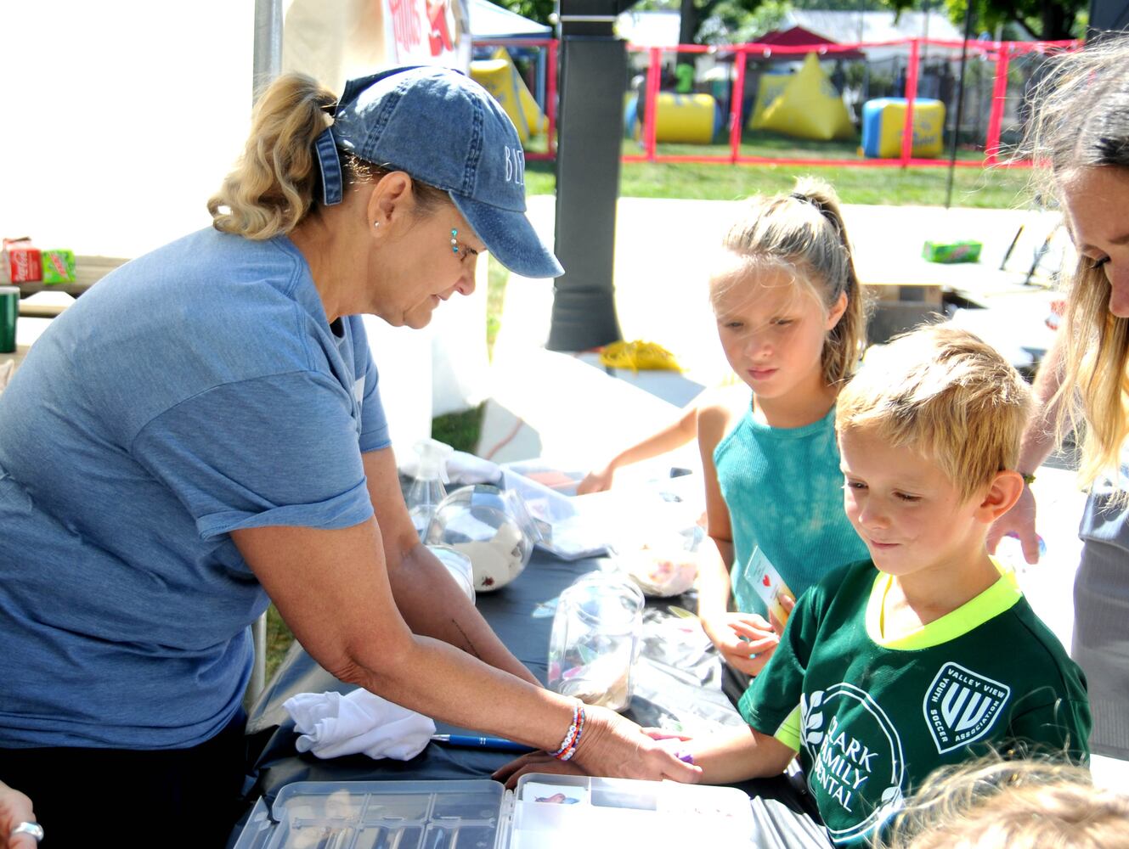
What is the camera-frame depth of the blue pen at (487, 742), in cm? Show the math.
Edges: (431, 738), (531, 747)
True size across the view ≈ 15.9 cm
Size in pixels = sqrt((531 - 431)^2 + (747 - 738)^2) = 100 px
Focal length ≈ 1020 px
Distance from the camera = focal length * true size / size in pixels = 1020 * 15.9 / 100 = 162.2 cm
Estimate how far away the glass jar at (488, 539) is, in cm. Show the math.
Edges: (445, 497), (522, 572)
True size across the view ≈ 23.0 cm
Size in pixels = sqrt((522 - 445)^2 + (572 - 497)^2) = 107 px
Distance from the camera = focal length * true size / size in pixels = 1020 * 23.0 / 107 = 219.3 cm
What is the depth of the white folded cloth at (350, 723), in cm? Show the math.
Edges: (294, 723), (434, 724)
True size across the view ≈ 21.3 cm
Size in pixels = sqrt((434 - 294)^2 + (724 - 723)^2) = 140 px
Distance from the camera = focal length * true size / size in pixels = 1020 * 21.3 / 140 = 155.2 cm
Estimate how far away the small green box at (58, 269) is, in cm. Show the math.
Edges: (58, 249), (58, 284)
True size across the view ≈ 11.3 cm
Size in pixels = 284 - 249 = 35 px
Distance from the camera = focal length * true size / size in pixels = 1020 * 11.3 / 35 = 329.3 cm
